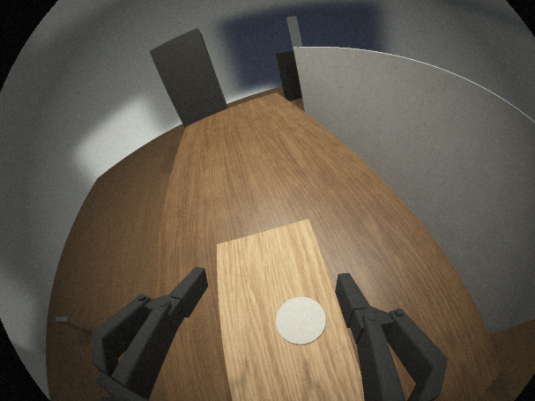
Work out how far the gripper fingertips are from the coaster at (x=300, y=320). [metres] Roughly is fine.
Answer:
0.23 m
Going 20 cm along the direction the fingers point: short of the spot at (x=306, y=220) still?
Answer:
yep
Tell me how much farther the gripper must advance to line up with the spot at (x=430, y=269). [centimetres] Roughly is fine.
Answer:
16 cm
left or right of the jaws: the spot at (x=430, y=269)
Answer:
right
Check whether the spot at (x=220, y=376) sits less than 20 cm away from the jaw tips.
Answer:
nope
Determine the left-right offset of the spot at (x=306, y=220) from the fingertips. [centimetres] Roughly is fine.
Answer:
5 cm to the right
